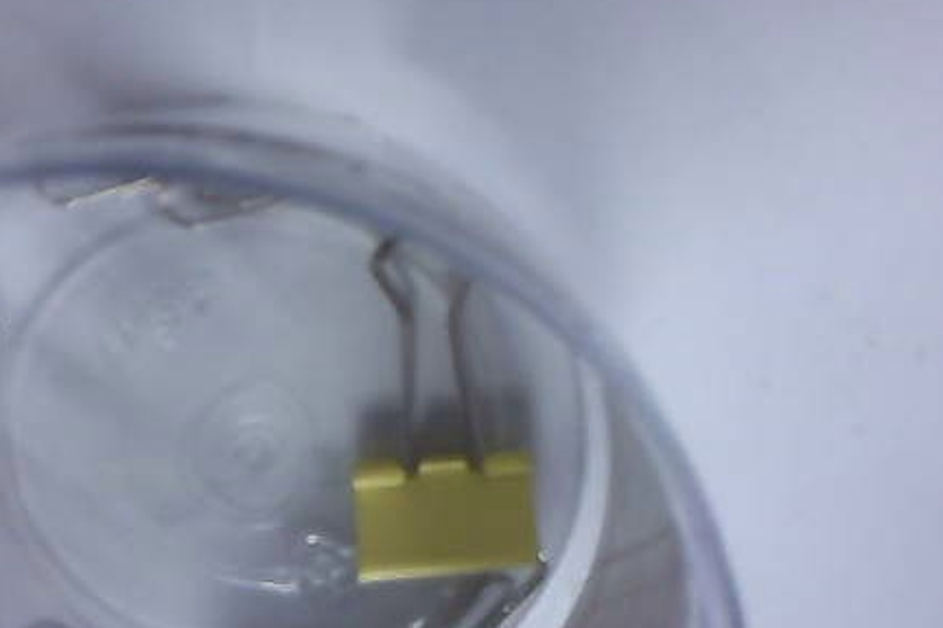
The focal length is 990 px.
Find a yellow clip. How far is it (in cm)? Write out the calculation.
Location: (449, 519)
Edge pixels: (357, 523), (532, 509)
Span in the image = √((532 - 357)² + (523 - 509)²) = 176 px
Actual span ≈ 2.4 cm
Depth = focal length · actual span / span in the image = 990 · 2.4 / 176 = 13.5 cm
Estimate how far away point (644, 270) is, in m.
0.140
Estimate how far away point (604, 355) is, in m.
0.141
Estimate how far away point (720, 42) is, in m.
0.132
